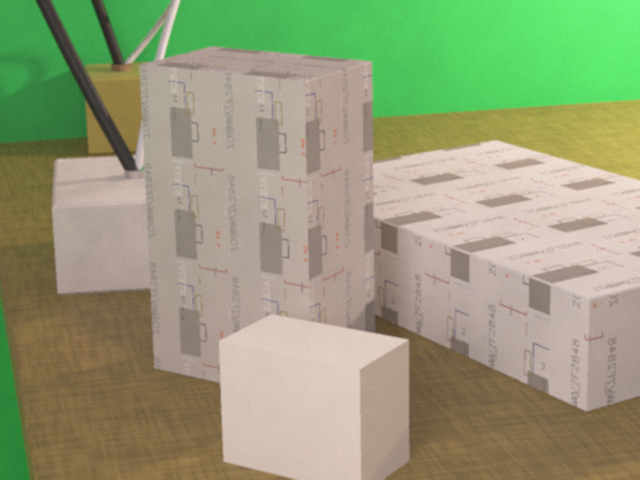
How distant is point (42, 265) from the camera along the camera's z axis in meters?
1.047

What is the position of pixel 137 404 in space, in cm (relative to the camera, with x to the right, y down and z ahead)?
(-8.9, 8.1, 81.8)

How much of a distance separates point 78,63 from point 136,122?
31.8 centimetres

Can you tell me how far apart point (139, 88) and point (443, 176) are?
39.3 centimetres

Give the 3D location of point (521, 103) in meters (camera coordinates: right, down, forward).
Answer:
(0.179, -0.121, 1.485)

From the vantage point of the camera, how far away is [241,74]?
788 mm

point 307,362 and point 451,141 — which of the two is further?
point 451,141

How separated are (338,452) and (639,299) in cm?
17.9

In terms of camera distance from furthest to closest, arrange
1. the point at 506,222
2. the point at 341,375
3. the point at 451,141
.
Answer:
the point at 451,141, the point at 506,222, the point at 341,375

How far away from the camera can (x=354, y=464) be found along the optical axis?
71.0 centimetres

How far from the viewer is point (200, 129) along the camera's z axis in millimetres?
809

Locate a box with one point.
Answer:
[255,197]

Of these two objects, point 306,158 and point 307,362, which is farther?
point 306,158

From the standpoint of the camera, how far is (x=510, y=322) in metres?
0.835

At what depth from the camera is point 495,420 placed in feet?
2.589

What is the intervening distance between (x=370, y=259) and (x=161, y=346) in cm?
11.7

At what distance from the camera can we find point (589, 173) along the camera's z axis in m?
1.012

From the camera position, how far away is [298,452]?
2.377 ft
